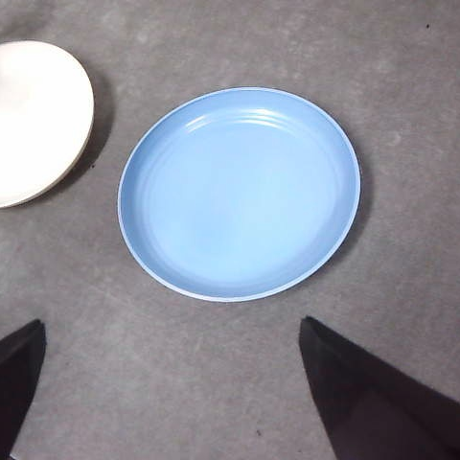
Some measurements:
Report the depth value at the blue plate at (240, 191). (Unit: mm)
~379 mm
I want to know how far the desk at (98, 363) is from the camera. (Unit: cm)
~35.5 cm
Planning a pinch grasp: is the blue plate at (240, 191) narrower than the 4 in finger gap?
no
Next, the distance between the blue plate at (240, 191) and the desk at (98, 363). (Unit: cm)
~18.9 cm
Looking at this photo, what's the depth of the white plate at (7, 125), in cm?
~48.9 cm
